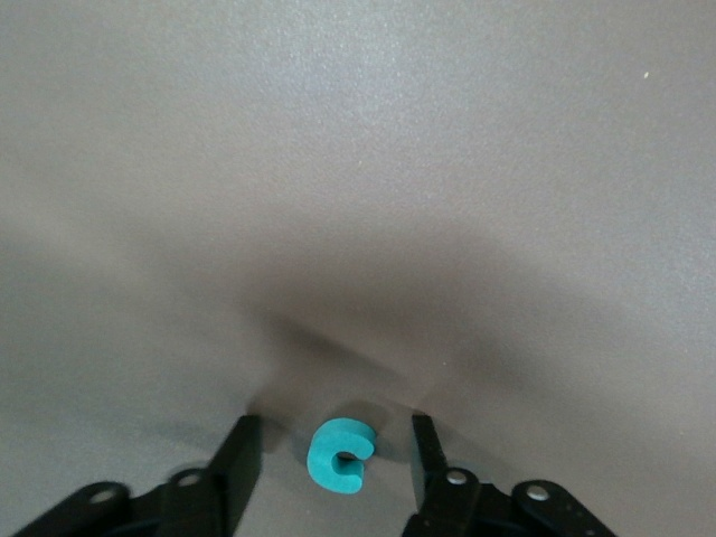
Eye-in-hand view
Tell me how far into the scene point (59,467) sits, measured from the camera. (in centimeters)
Approx. 16.1 centimeters
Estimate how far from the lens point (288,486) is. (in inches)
Approx. 6.3 inches
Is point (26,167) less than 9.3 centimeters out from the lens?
Nope
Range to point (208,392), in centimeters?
Approx. 15.2 centimeters
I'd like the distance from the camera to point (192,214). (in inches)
Approx. 5.4 inches
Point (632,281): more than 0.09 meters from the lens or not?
Yep
